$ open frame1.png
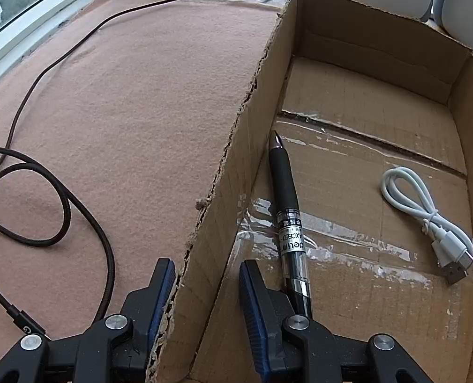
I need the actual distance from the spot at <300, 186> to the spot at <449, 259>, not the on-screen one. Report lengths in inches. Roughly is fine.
roughly 4 in

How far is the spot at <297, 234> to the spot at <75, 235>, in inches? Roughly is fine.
roughly 5 in

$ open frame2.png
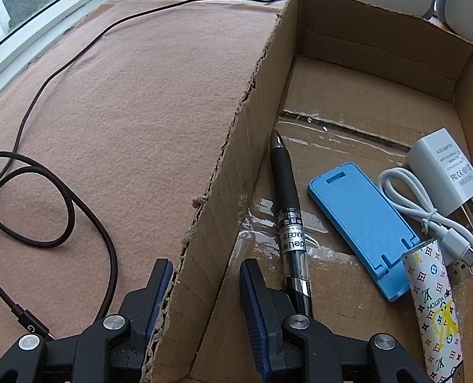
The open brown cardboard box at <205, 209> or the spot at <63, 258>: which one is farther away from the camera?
the spot at <63, 258>

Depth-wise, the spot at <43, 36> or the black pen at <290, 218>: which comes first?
the black pen at <290, 218>

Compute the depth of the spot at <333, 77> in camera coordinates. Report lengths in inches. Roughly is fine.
roughly 8 in

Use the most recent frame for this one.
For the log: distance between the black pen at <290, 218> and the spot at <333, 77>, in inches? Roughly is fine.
roughly 5 in

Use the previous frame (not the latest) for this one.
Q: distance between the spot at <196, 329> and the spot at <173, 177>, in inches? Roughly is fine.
roughly 4 in

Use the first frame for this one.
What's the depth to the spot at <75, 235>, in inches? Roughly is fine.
roughly 6 in

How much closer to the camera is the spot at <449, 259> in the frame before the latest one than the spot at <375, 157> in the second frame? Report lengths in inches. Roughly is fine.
2 in

